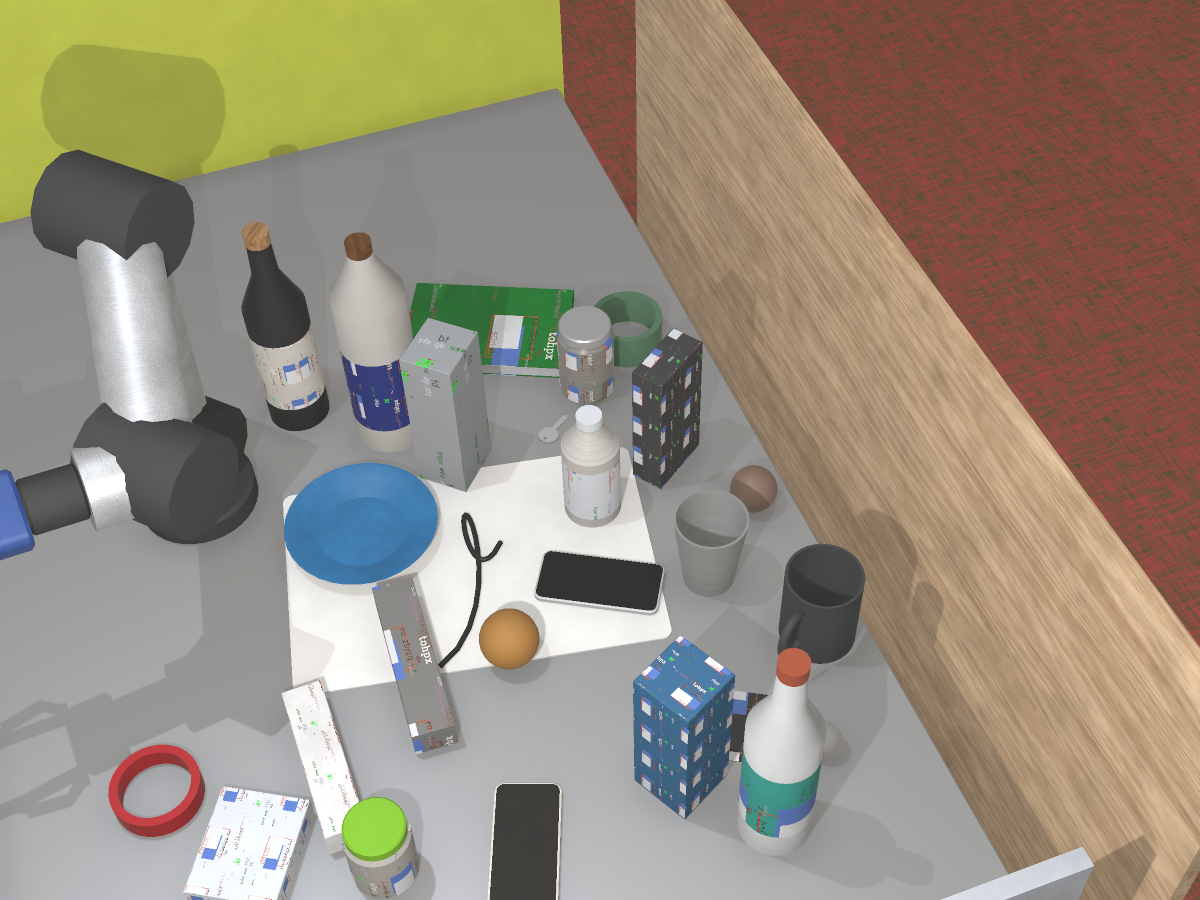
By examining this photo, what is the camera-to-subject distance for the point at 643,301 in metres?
2.06

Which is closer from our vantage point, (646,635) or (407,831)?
(407,831)

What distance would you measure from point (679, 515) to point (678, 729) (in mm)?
325

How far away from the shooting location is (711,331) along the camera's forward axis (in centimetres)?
249.7

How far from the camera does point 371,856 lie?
1.51m

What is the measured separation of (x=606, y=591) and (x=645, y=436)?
0.19 m

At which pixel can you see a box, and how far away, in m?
(666, 407), 1.810 m

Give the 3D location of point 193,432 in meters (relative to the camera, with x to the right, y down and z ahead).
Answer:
(-0.384, -0.017, 1.493)

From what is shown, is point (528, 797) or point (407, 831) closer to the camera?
point (407, 831)

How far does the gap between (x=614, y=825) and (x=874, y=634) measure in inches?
26.25

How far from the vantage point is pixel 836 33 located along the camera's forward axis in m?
3.68

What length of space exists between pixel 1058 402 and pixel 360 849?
1.83 metres

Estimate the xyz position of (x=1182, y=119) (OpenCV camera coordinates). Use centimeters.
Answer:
(127.0, -72.1, 344.5)

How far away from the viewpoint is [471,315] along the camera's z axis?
6.859 ft

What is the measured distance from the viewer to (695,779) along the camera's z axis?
1587 millimetres

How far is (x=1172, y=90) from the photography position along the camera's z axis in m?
3.51

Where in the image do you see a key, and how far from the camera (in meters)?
[551,431], 1.975 meters

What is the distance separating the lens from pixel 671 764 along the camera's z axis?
1.57m
